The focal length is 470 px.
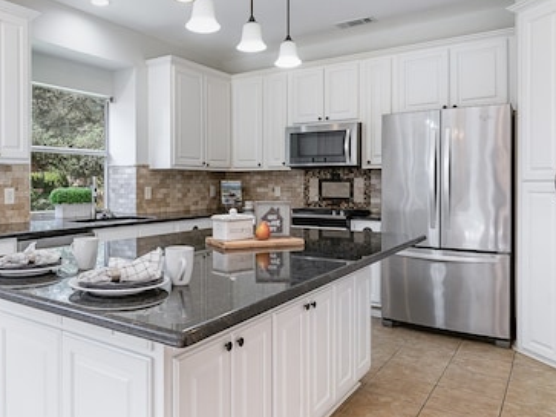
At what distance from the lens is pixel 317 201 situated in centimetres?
526

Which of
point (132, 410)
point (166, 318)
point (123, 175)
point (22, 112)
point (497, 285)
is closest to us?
point (166, 318)

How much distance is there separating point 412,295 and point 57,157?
10.9ft

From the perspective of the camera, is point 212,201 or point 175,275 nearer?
point 175,275

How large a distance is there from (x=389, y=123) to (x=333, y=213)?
0.94 metres

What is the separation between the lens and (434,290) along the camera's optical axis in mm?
4046

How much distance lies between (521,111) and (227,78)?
299cm

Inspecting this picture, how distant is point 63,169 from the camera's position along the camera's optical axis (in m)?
4.17

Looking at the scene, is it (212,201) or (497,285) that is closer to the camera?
(497,285)

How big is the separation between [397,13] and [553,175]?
6.48 feet

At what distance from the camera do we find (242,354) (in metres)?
1.65

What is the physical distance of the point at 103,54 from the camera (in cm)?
416

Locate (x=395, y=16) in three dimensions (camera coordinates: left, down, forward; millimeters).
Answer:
(-1053, -1765, 4482)

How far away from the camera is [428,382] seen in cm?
312

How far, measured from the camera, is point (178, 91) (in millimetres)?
4647

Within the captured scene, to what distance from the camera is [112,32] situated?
13.9 ft

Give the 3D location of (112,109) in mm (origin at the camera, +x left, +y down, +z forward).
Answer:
(1707, -1020, 4649)

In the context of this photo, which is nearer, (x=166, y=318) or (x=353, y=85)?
(x=166, y=318)

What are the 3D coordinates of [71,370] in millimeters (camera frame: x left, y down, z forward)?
(683, 533, 1497)

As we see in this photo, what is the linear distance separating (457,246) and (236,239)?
7.33ft

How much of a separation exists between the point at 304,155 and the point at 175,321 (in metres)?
3.90

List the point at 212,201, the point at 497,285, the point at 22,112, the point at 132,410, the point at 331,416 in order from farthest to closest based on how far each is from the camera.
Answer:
the point at 212,201
the point at 497,285
the point at 22,112
the point at 331,416
the point at 132,410

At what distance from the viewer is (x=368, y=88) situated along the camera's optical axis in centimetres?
465
